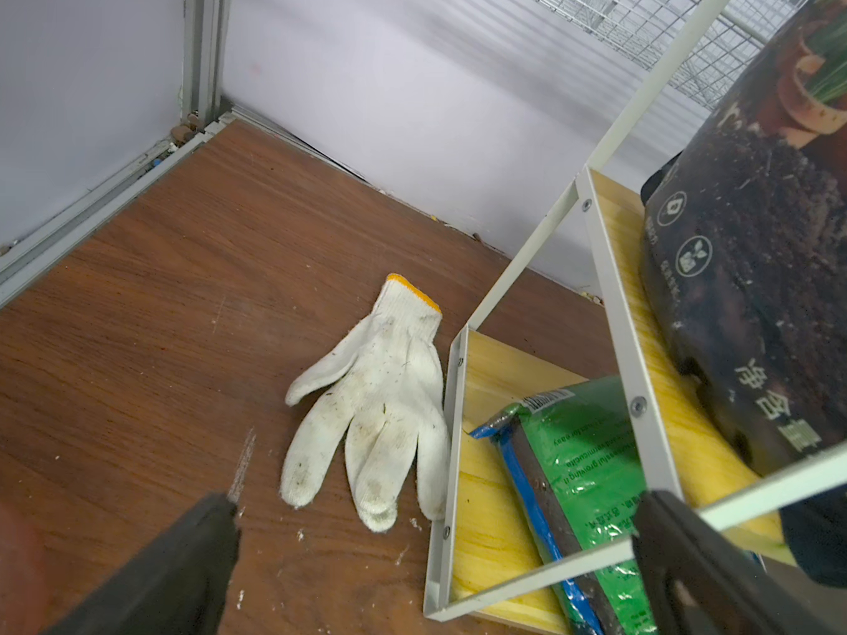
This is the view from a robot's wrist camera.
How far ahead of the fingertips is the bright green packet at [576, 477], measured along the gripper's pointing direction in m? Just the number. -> 0.114
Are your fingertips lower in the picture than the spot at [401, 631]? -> No
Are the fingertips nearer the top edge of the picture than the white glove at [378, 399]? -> No
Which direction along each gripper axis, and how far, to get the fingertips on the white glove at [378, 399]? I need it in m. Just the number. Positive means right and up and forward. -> -0.039, -0.134, 0.183
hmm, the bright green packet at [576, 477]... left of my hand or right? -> right
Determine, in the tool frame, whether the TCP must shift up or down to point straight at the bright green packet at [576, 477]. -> down
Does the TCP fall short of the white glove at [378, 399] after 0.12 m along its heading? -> Yes
